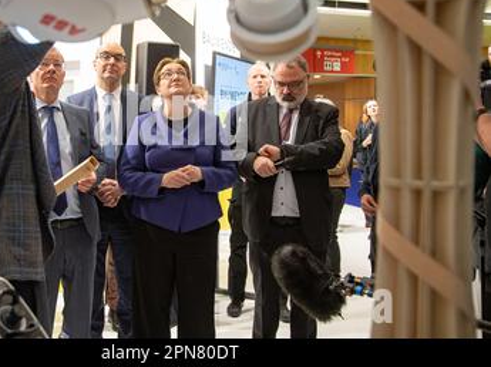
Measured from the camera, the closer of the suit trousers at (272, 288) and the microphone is the microphone.
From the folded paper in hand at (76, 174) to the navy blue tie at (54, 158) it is 1.1 ft.
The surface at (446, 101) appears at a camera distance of 6.8 ft.
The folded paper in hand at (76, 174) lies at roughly 12.4 ft from the camera.
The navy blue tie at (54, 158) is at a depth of 13.4 ft.
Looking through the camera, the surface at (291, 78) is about 13.8 ft away.
